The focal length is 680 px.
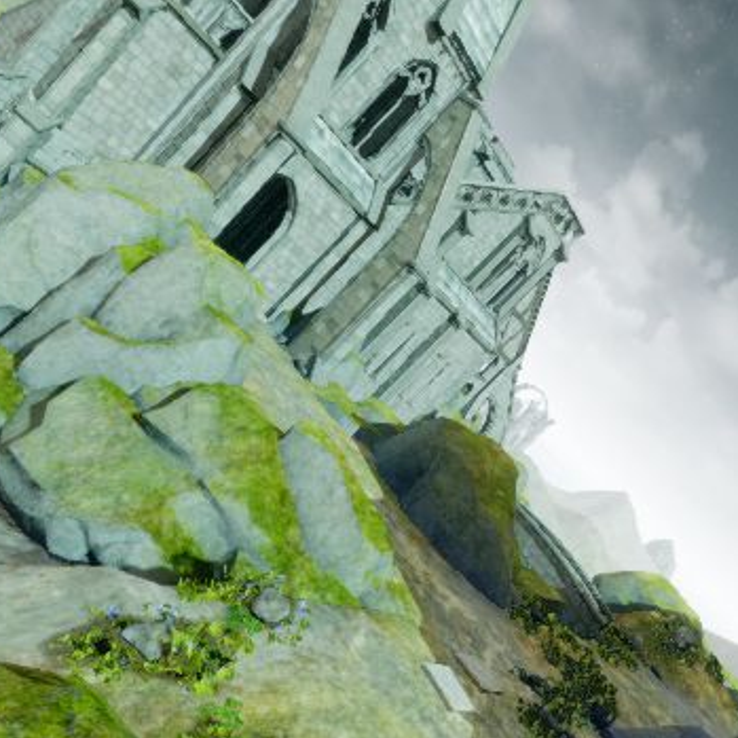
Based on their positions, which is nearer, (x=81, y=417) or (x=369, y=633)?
(x=369, y=633)

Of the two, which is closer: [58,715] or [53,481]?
[58,715]

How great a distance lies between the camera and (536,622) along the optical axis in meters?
20.4

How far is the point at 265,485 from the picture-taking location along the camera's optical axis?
44.5 feet

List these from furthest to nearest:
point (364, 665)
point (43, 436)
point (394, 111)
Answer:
point (394, 111) > point (43, 436) > point (364, 665)

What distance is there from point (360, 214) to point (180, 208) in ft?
32.1

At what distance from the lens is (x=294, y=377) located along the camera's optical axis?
2426cm

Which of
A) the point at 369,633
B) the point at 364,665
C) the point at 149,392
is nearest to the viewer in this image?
the point at 364,665

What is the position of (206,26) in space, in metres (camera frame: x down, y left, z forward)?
(-11.61, 5.35, 25.50)

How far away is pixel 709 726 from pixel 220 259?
3067cm

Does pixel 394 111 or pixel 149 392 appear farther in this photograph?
pixel 394 111

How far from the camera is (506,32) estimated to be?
2729 cm

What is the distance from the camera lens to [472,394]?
1787 inches

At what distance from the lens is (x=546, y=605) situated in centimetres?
2229

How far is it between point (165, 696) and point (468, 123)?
75.3 ft

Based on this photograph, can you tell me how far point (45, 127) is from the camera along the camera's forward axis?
2163cm

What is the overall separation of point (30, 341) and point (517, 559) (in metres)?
16.2

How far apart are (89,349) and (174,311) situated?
1.93 meters

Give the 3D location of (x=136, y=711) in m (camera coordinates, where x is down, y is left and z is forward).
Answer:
(4.28, 2.83, 8.38)

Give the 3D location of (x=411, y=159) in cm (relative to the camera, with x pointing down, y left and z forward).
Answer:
(-809, -188, 2765)

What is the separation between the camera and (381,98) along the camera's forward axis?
2935cm

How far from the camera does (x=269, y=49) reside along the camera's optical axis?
75.7 ft

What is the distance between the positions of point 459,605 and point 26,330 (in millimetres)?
12683
